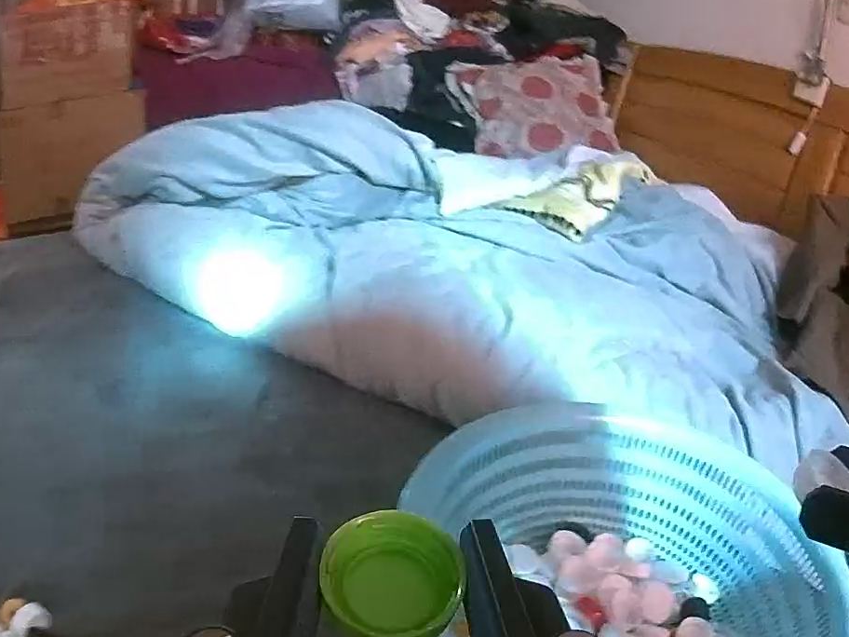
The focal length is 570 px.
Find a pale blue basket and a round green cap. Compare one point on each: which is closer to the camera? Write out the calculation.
Pale blue basket: pixel (721, 488), depth ≈ 44.7 cm
Round green cap: pixel (394, 578), depth ≈ 11.8 cm
Compare the depths: 11.8 < 44.7
Answer: round green cap
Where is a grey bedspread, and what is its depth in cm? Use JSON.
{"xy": [43, 414], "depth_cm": 55.8}
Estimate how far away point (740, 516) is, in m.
0.43
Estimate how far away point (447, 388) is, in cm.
61.3
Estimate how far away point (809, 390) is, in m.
0.53
